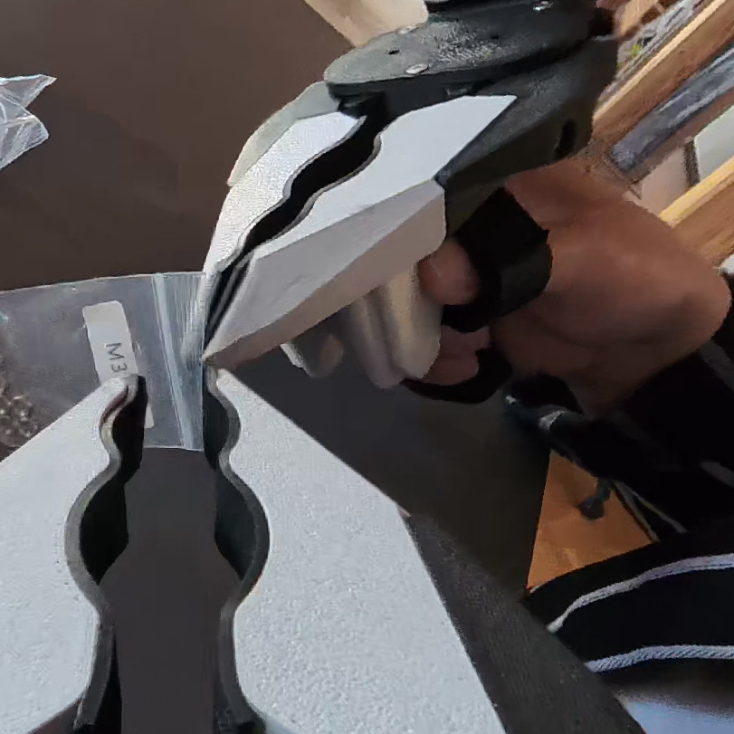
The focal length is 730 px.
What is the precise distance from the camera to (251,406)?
11.8 cm

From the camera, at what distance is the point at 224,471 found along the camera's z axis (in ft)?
0.334

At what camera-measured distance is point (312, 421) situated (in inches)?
10.09

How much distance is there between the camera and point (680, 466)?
0.299 metres

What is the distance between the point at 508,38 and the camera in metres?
0.222

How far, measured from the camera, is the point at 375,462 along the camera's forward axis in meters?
0.266

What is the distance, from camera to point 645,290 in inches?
9.84
